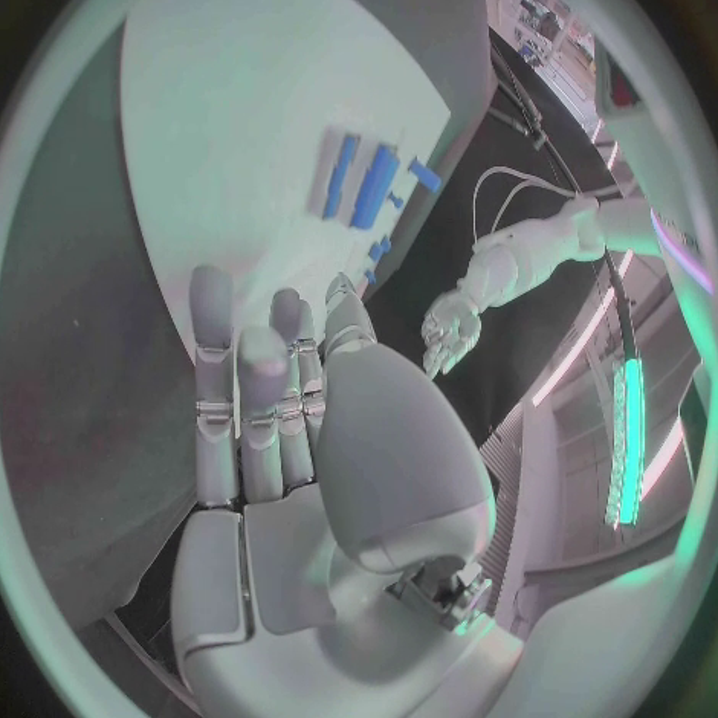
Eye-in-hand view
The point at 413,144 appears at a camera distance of 18.8 cm.
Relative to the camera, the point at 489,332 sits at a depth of 91.9 cm.
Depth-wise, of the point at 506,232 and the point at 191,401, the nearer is the point at 191,401.
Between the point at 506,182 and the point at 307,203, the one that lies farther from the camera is the point at 506,182.
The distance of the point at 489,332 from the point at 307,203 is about 105.3 cm.
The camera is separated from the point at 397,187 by 22.9 cm.
